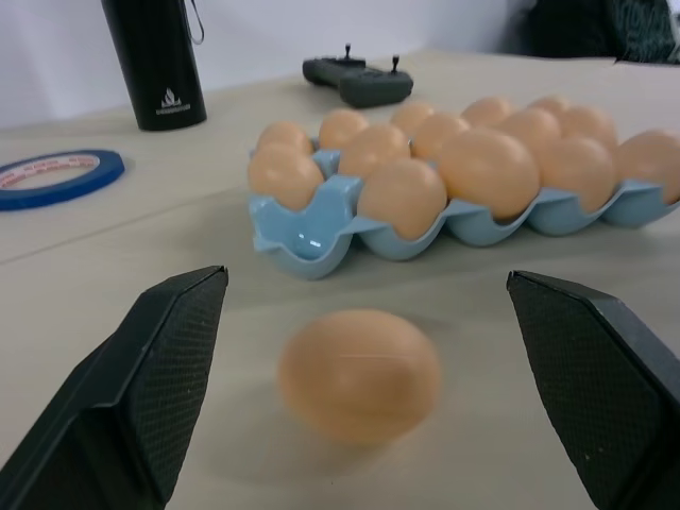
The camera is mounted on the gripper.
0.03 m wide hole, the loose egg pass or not nope
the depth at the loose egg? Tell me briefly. The depth is 0.119 m.
